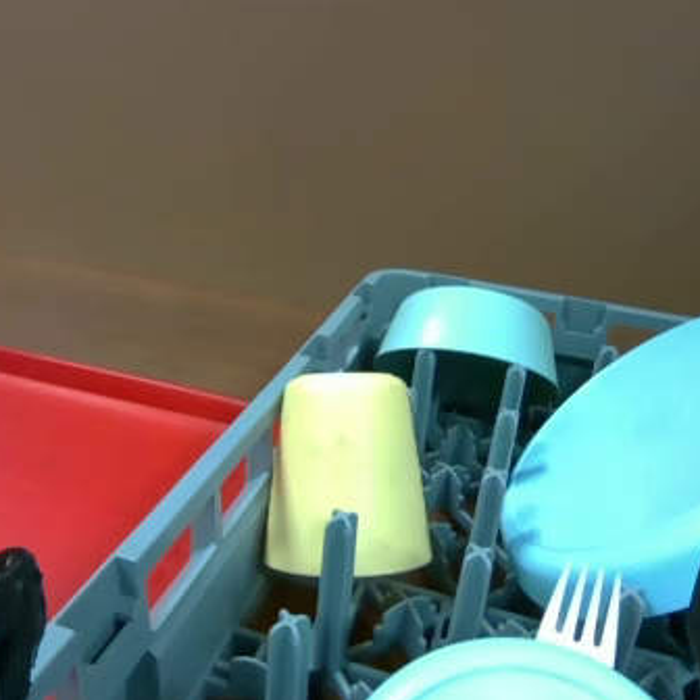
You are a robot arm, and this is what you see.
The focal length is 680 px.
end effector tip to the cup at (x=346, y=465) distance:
193 mm
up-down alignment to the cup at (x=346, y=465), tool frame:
98 mm down
